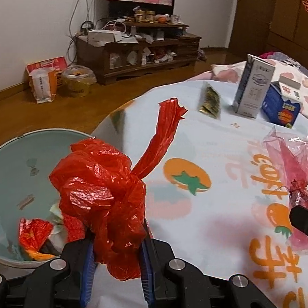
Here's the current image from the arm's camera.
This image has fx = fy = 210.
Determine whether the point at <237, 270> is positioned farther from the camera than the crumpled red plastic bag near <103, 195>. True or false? True
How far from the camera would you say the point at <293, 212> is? Approx. 0.142 metres
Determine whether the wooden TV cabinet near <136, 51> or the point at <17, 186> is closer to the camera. The point at <17, 186>
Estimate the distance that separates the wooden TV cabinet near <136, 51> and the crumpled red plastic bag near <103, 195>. Approx. 2.012 metres
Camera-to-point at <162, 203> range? Approx. 0.206 metres
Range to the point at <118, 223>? Approx. 0.090 metres
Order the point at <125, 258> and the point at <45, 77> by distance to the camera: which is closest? The point at <125, 258>
